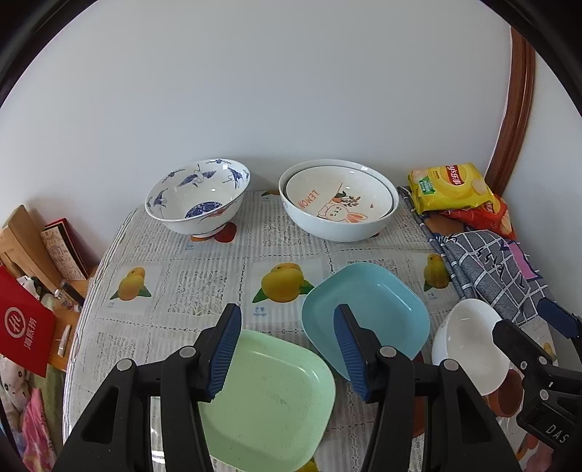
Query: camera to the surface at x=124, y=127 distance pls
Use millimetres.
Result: ~314 mm
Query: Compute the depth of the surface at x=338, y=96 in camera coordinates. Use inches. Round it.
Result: ~13 in
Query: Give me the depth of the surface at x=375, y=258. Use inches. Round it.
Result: ~13 in
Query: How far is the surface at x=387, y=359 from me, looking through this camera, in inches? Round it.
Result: ~3 in
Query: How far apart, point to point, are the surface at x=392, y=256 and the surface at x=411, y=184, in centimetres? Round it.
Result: ~19 cm
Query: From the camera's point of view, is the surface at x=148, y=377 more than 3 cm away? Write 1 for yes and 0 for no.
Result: 1
